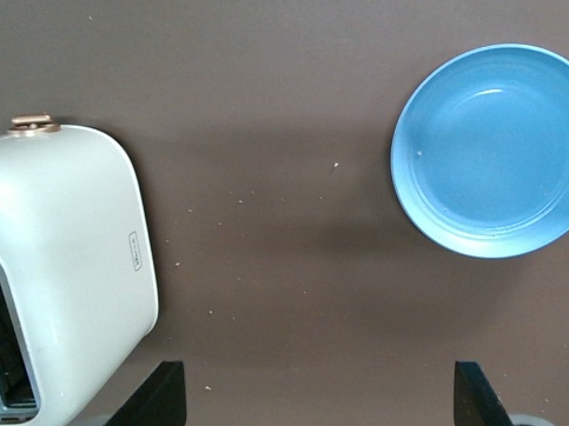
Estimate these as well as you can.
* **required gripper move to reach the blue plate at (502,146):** Right 15.3 cm, up 8.7 cm, forward 27.5 cm
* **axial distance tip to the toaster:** 16.4 cm
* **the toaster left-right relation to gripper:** Left
